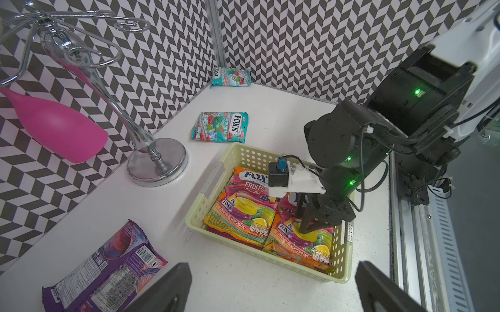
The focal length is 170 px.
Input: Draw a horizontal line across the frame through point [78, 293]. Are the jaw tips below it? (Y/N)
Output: N
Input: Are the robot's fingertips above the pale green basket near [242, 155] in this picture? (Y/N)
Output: N
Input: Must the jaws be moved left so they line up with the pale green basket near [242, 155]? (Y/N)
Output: Y
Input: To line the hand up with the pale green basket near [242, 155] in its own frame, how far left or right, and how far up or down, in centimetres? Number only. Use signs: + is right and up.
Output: (-5.3, -8.8)
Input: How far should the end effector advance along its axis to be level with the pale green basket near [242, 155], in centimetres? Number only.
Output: 34.1
